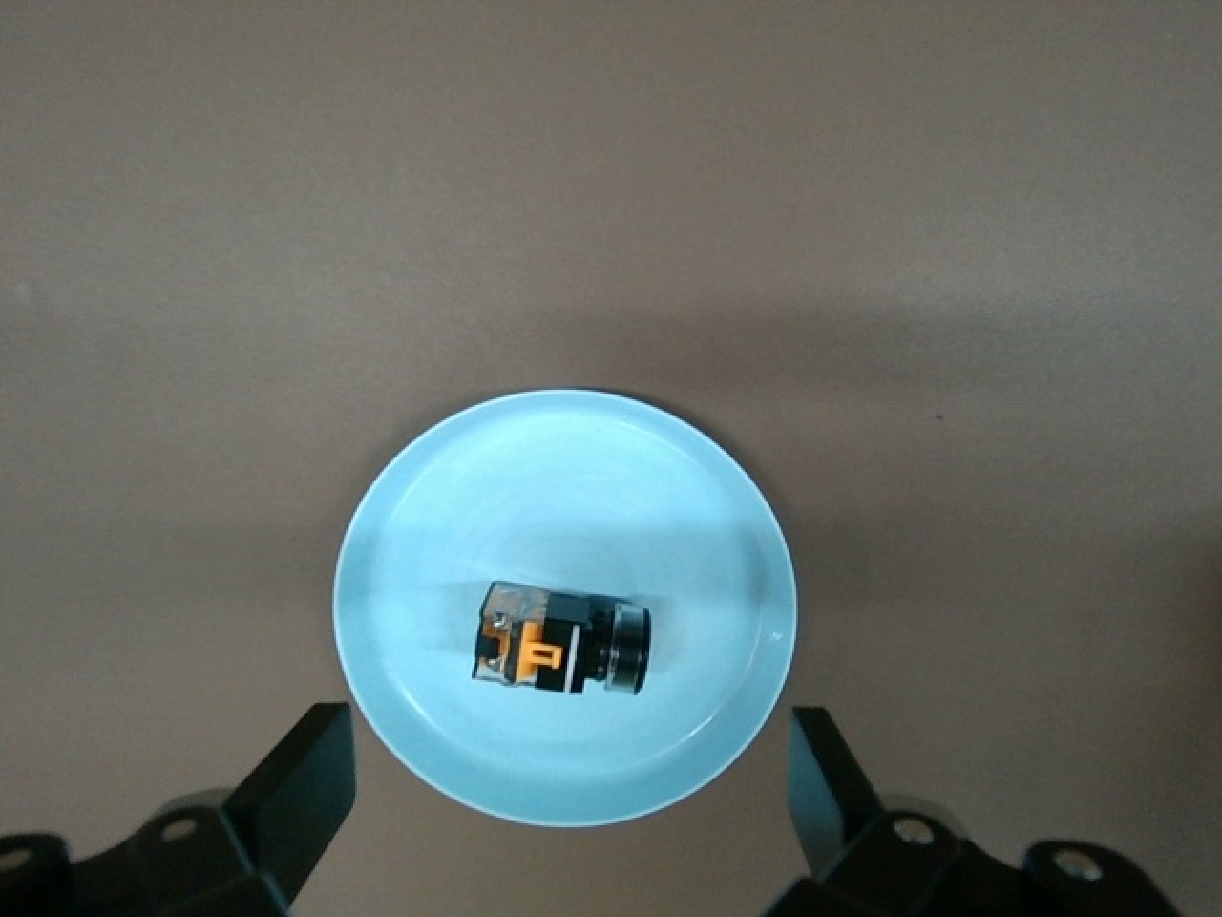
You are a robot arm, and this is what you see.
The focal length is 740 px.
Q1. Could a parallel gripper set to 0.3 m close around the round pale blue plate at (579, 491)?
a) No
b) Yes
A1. b

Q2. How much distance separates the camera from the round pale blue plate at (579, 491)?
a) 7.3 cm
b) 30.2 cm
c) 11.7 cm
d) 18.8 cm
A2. b

